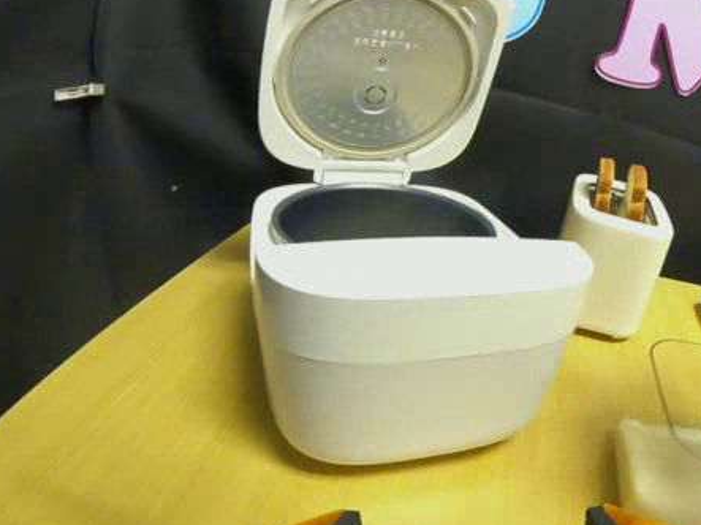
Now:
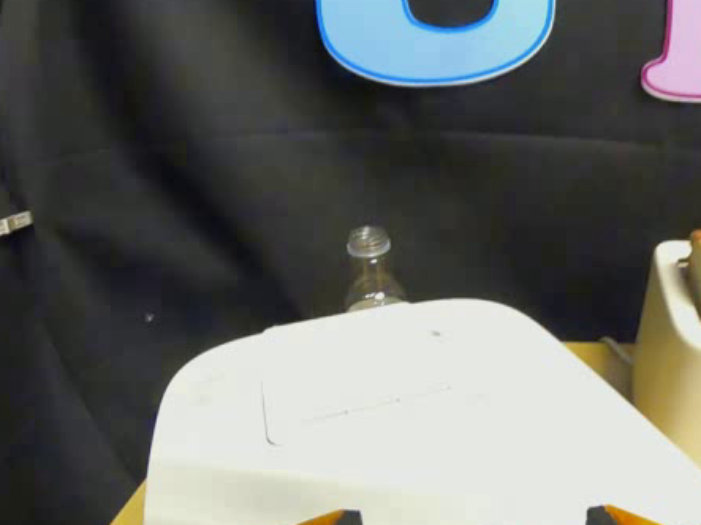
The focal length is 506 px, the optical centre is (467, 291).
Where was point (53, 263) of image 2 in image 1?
[110, 128]
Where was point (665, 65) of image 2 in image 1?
[614, 57]
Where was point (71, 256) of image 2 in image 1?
[127, 126]
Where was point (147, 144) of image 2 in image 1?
[218, 51]
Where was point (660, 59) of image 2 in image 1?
[611, 52]
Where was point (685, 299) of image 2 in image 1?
[584, 195]
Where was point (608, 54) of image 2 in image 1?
[576, 43]
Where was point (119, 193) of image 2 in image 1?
[183, 85]
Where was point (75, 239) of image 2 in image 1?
[134, 113]
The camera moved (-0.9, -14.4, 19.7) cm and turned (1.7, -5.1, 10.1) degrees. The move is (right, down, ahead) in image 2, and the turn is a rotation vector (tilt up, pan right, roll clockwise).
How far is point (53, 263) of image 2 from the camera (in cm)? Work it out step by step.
Match in image 1: (110, 128)
Lens distortion: too large to triangulate
Estimated depth ≈ 56.8 cm
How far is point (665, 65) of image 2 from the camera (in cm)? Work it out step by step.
Match in image 1: (614, 57)
Lens distortion: too large to triangulate
Estimated depth ≈ 49.7 cm
